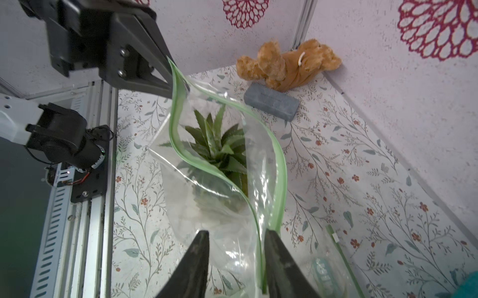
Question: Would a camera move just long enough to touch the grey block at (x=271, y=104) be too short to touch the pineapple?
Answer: no

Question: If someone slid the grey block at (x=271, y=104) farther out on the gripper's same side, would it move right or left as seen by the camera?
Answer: right

